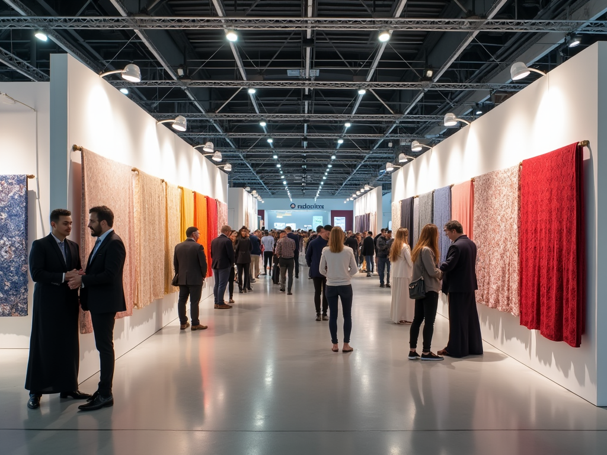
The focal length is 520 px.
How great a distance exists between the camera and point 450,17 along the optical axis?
31.2 feet

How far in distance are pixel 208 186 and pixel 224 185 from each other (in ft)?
9.42

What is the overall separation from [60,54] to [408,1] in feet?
21.4

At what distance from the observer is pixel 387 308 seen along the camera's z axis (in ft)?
33.8

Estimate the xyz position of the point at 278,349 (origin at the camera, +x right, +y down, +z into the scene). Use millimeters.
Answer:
(-328, 1586, 6727)

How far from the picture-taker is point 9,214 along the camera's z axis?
6.80 metres

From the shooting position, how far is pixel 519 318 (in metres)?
6.21

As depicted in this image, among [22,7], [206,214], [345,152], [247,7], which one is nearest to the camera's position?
[22,7]

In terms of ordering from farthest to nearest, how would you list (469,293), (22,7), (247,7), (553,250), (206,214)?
(206,214)
(247,7)
(22,7)
(469,293)
(553,250)

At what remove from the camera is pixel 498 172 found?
680 centimetres

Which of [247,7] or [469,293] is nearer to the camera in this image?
[469,293]

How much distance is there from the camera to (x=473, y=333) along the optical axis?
21.1 ft

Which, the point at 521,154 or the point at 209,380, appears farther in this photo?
the point at 521,154

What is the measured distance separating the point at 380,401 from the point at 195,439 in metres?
1.70

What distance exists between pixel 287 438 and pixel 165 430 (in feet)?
3.12

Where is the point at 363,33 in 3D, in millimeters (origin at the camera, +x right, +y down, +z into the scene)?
(1275, -4114, 10945)

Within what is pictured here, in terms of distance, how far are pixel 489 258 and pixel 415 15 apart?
5309 mm

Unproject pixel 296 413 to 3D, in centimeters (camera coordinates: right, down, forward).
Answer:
(-6, 155, 432)

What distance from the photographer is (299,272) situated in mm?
19672

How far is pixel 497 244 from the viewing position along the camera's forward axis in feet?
22.1

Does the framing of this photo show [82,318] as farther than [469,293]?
No

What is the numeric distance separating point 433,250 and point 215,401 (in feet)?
10.2

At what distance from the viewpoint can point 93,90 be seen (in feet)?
18.8
